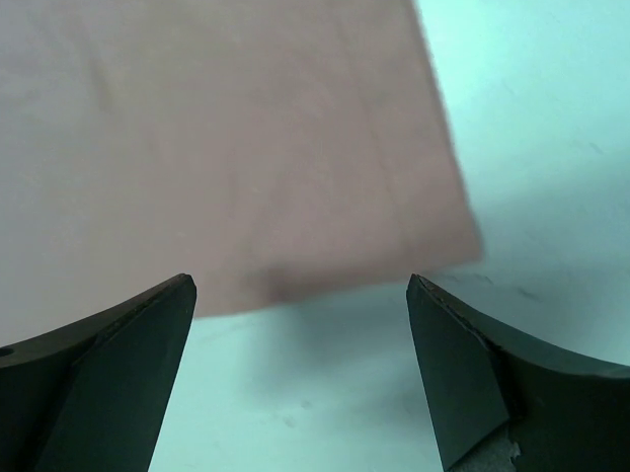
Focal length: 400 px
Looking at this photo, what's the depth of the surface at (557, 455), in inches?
Depth: 2.4 inches.
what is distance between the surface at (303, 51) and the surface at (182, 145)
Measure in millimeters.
approx 70 millimeters
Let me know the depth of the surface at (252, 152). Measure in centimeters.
The surface at (252, 152) sits about 17.7 centimeters away.
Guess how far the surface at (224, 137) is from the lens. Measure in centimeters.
Roughly 17.9 centimeters.
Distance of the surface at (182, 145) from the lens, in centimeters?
Depth: 18.6 centimeters.
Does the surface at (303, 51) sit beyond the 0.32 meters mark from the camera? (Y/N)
N
